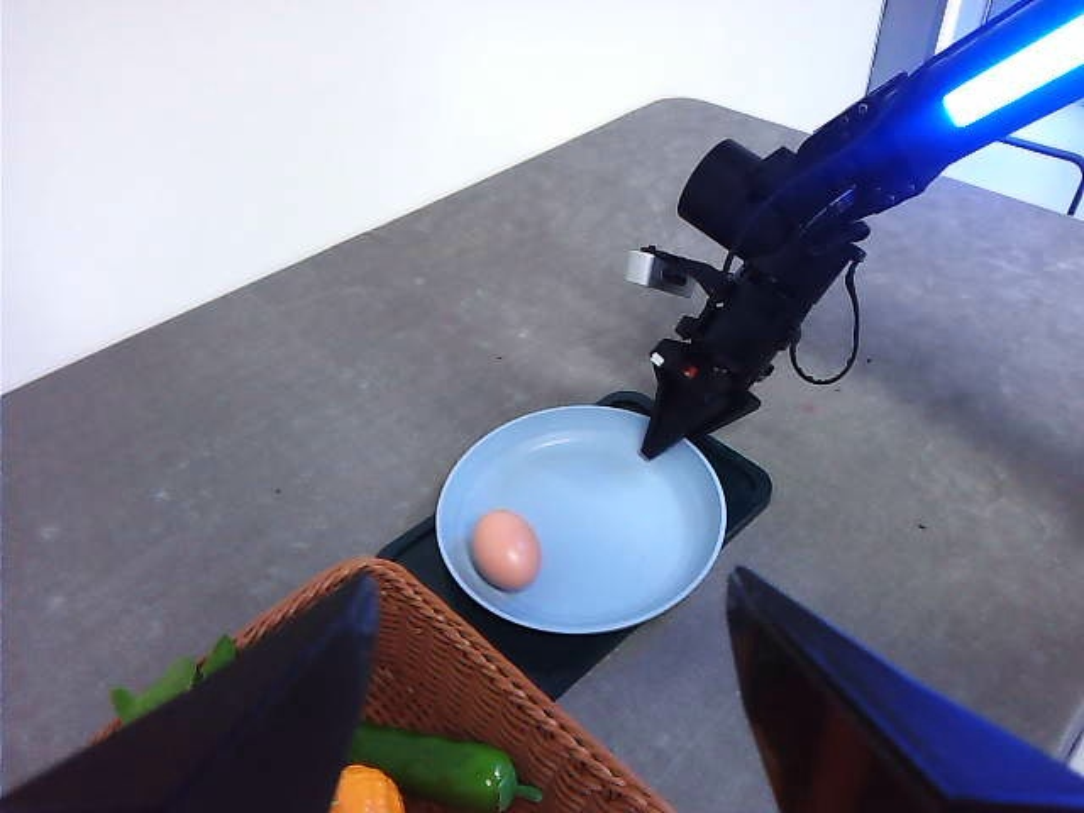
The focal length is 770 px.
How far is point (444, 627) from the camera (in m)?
0.436
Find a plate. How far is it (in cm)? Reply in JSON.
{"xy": [627, 510], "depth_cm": 57.0}
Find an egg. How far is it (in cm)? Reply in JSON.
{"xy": [505, 549], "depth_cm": 50.4}
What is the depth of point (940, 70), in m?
0.401
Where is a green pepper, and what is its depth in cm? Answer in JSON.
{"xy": [432, 768], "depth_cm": 39.7}
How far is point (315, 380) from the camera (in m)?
0.706
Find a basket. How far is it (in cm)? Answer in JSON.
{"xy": [442, 663], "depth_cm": 44.2}
